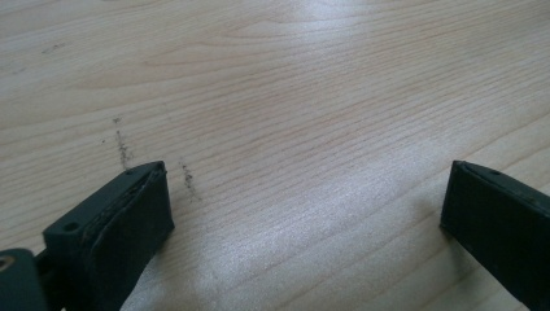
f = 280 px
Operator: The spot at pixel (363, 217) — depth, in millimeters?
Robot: The camera is 97 millimeters from the spot at pixel (363, 217).
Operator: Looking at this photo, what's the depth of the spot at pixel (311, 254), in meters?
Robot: Around 0.091 meters.
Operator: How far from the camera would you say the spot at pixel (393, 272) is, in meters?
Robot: It's 0.089 meters away.
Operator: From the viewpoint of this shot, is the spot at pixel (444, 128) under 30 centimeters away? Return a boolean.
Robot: true
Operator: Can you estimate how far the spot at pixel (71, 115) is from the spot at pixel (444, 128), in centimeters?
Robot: About 15.3 centimeters.
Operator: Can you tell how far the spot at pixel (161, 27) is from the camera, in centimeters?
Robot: Approximately 14.0 centimeters.
